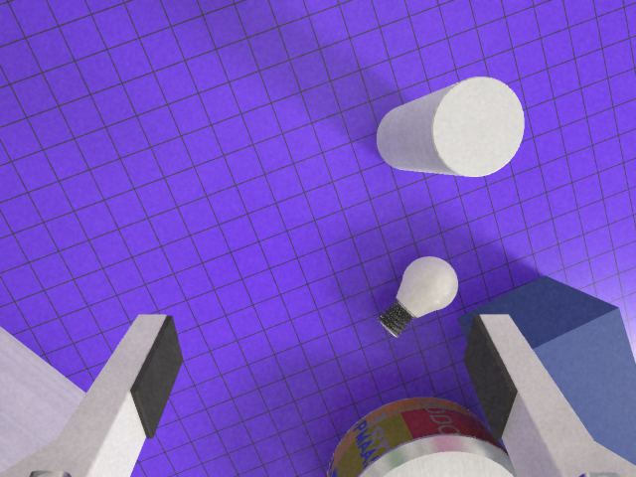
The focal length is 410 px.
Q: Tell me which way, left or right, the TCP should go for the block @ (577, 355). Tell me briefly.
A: I'd say right.
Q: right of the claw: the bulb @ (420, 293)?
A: Yes
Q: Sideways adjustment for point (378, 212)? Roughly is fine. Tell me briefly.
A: Close to 24mm right.
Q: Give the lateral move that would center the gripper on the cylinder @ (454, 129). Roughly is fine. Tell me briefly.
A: From here, 35mm right.
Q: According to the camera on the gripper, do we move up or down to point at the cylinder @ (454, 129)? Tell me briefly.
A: I'd say up.
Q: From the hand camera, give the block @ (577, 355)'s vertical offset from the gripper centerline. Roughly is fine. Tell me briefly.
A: Around 30mm down, I think.
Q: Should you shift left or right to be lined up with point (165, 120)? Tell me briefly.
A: Left.
